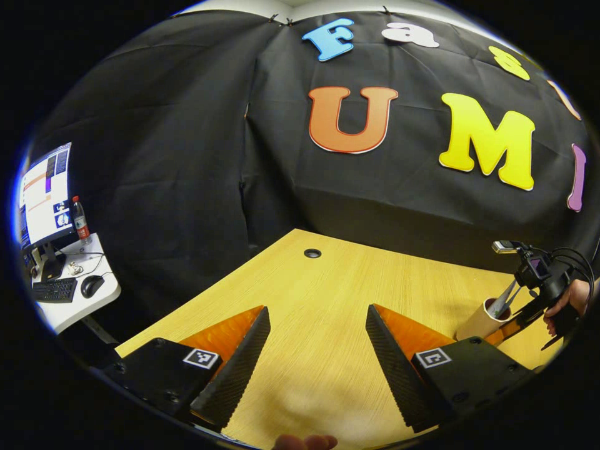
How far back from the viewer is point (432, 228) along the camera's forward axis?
51.8 centimetres

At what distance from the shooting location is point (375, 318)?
0.394 ft

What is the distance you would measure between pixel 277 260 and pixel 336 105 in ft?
1.915

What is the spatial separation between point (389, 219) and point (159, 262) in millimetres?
828

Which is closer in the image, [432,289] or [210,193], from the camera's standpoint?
[432,289]

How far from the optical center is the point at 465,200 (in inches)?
17.30

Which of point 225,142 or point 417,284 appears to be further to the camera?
point 225,142

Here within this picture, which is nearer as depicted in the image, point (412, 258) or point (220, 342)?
point (220, 342)

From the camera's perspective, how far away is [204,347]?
0.083 m

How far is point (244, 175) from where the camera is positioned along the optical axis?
2.416ft

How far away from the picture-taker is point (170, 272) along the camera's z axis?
0.646 m

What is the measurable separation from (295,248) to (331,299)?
0.811 ft

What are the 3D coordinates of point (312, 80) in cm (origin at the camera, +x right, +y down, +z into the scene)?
(2.2, -59.1, 54.4)

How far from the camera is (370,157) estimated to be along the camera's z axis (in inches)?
21.64

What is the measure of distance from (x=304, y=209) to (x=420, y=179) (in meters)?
0.407

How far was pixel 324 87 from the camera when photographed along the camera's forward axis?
537 mm

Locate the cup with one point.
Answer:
(483,322)

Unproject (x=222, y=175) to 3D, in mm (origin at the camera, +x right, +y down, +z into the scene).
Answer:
(-290, -207, 688)
